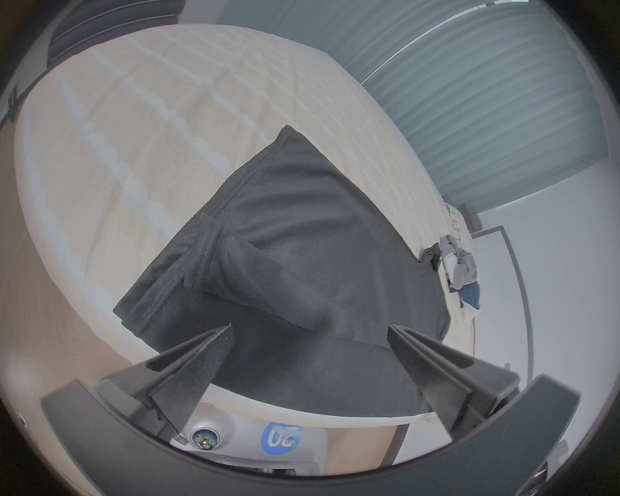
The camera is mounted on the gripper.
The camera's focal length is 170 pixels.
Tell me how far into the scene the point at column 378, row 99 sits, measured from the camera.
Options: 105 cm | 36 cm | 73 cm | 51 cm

105 cm

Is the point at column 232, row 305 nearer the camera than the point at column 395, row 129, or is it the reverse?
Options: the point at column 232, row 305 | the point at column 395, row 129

the point at column 232, row 305

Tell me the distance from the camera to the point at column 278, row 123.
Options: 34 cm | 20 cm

20 cm

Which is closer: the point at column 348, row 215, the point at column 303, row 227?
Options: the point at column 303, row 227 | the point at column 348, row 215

the point at column 303, row 227

